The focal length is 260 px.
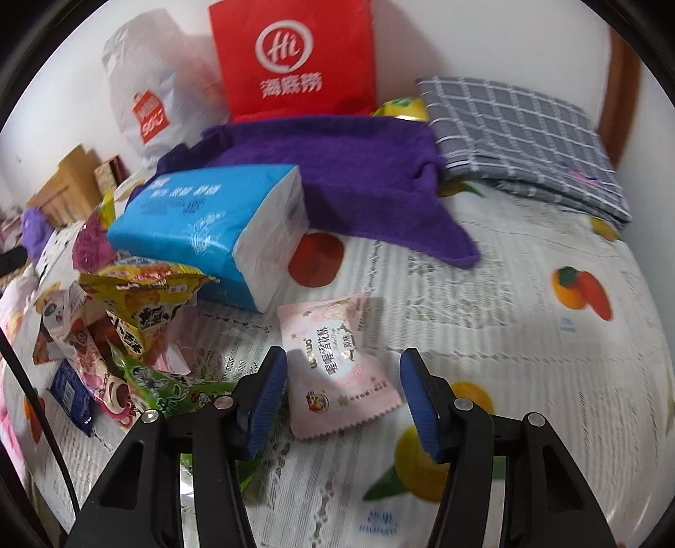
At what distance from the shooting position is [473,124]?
0.252 meters

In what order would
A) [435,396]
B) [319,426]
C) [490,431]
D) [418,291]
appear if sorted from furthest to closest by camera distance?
1. [418,291]
2. [319,426]
3. [435,396]
4. [490,431]

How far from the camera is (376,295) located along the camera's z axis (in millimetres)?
160

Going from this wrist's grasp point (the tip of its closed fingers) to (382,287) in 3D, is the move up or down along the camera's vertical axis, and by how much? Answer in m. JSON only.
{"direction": "up", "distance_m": 0.036}

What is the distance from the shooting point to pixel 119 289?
0.267 ft

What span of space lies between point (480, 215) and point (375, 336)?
154 mm

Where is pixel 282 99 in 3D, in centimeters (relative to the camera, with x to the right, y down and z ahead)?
(-8.9, -27.6, 30.3)

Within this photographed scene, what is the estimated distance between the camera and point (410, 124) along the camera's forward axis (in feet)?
0.921

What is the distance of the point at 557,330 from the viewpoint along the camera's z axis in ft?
0.427

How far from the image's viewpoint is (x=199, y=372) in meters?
0.133

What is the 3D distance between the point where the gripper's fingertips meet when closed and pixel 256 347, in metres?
0.053

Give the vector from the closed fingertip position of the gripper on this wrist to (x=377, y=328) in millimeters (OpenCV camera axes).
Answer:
(18, -13, 17)

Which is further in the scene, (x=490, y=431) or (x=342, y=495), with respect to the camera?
(x=342, y=495)

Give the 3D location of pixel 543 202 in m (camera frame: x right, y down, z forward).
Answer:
(0.234, -0.098, 0.224)

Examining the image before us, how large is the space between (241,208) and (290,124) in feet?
0.910

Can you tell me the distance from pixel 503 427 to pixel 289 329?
0.110 metres

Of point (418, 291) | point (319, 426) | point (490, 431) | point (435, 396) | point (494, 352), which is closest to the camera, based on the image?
point (490, 431)

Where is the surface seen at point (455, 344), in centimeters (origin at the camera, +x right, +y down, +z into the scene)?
(6.4, 3.3, 13.5)

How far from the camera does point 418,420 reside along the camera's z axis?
79 mm

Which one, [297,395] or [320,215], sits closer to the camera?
[297,395]

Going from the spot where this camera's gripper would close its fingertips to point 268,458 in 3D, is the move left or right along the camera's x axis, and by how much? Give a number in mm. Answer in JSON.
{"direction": "left", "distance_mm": 37}

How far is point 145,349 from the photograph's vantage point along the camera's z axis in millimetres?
112

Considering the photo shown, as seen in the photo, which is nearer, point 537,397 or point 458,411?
point 458,411

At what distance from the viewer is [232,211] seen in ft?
0.421

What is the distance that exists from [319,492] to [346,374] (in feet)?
0.197

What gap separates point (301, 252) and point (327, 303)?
59mm

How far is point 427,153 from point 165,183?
0.774 feet
